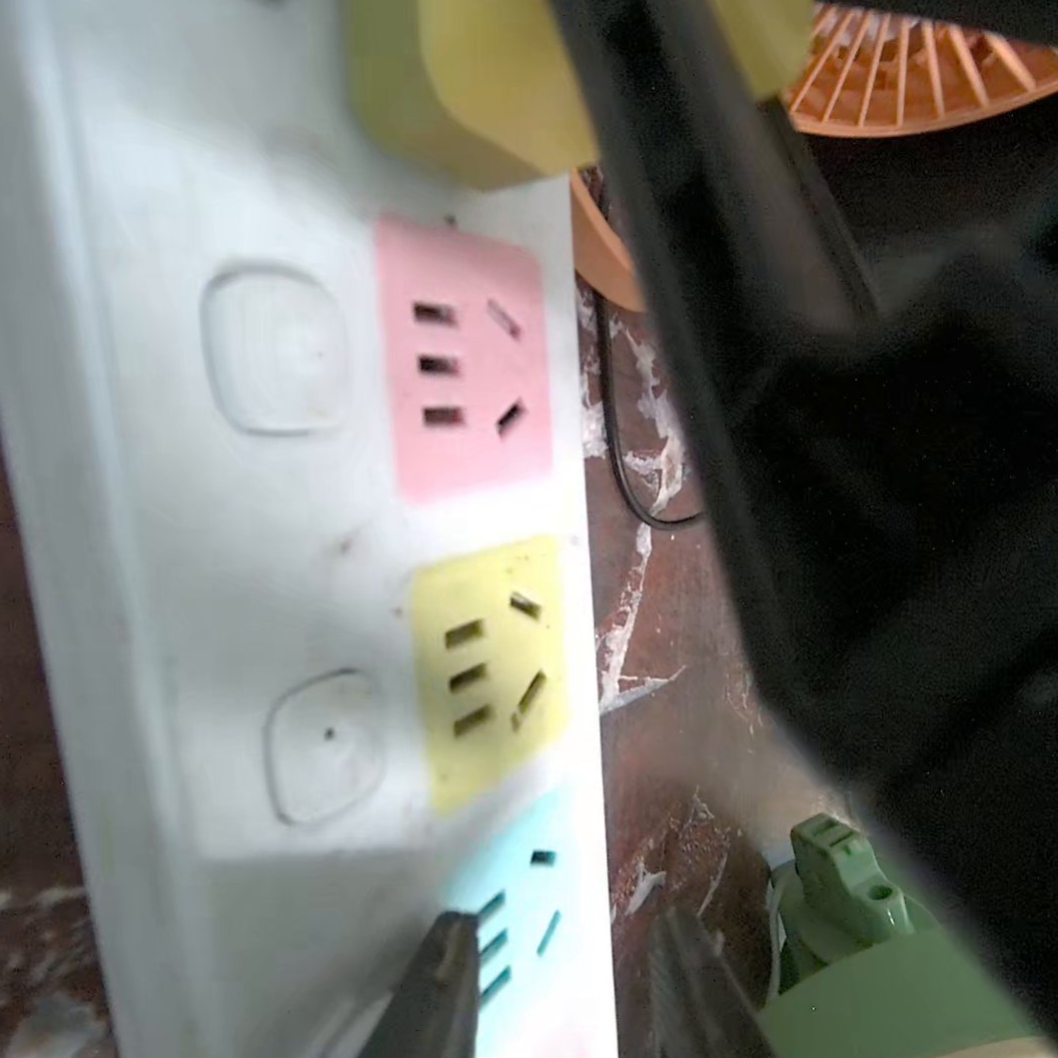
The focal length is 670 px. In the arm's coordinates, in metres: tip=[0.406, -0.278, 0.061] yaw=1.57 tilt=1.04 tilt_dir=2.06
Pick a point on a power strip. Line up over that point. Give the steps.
Power strip: at (300, 793)
Spot straight below the gripper: (482, 904)
Offset right in the picture ≈ -0.030 m
Offset up in the picture ≈ 0.026 m
Picture right, in the arm's axes = (cos(yaw), sin(yaw)) = (cos(1.57), sin(1.57)) = (0.001, 1.000)
Picture up, in the arm's axes = (-sin(yaw), cos(yaw)) = (-1.000, 0.001)
Move = offset right × picture right + offset up × picture up = -0.030 × (0.001, 1.000) + 0.026 × (-1.000, 0.001) = (-0.026, -0.030) m
Goal = tip + move = (0.406, -0.278) + (-0.026, -0.030) = (0.380, -0.308) m
Distance to move = √((-0.026)² + (-0.030)²) = 0.040 m
Lined up already (within 0.02 m)? 0.040 ≥ 0.02, so no
